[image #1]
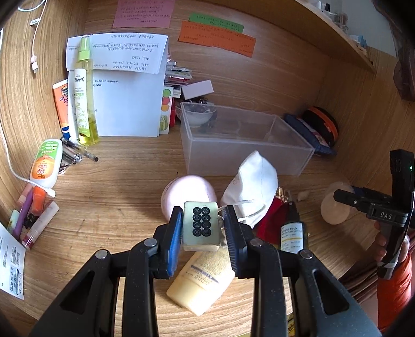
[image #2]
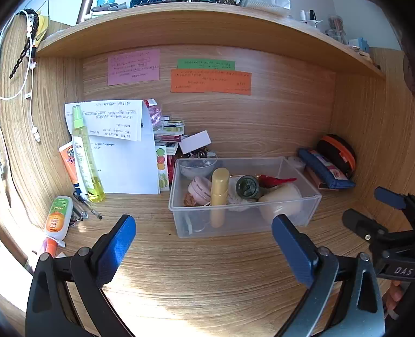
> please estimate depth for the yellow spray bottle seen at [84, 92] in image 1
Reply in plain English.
The yellow spray bottle seen at [84, 92] in image 1 is at a depth of 22.6 cm.
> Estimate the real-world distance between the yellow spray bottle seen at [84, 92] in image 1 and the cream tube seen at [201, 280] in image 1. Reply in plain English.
A string stretched from the yellow spray bottle seen at [84, 92] in image 1 to the cream tube seen at [201, 280] in image 1 would measure 35.2 cm.
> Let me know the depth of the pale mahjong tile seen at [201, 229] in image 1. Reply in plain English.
Relative to the camera, the pale mahjong tile seen at [201, 229] in image 1 sits at a depth of 10.8 cm.
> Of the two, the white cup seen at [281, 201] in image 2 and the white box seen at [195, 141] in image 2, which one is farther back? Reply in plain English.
Comparing the white box seen at [195, 141] in image 2 and the white cup seen at [281, 201] in image 2, the more distant object is the white box.
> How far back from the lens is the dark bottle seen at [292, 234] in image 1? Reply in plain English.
The camera sees the dark bottle seen at [292, 234] in image 1 at a depth of 15.7 cm.
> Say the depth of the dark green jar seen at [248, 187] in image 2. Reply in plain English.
From where the picture was taken, the dark green jar seen at [248, 187] in image 2 is about 26.9 cm away.
